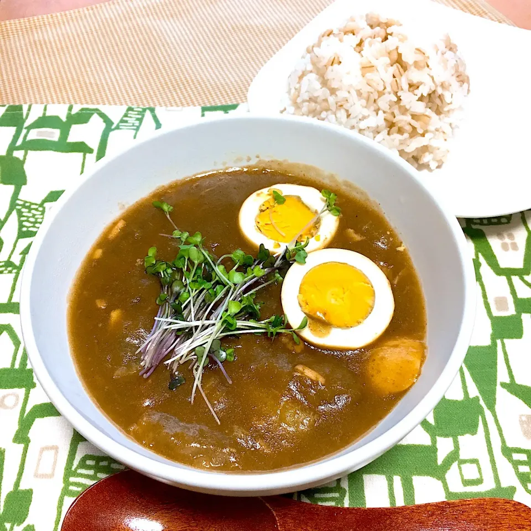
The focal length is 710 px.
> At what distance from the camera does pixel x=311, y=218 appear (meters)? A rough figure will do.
0.32 m
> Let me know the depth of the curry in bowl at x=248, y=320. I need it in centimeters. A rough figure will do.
28 cm
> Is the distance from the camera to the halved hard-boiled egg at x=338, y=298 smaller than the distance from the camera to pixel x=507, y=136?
Yes
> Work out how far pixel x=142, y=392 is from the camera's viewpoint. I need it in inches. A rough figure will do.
11 in
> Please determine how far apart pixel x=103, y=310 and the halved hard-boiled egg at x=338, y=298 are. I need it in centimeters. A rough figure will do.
10 cm
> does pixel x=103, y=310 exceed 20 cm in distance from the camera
Yes
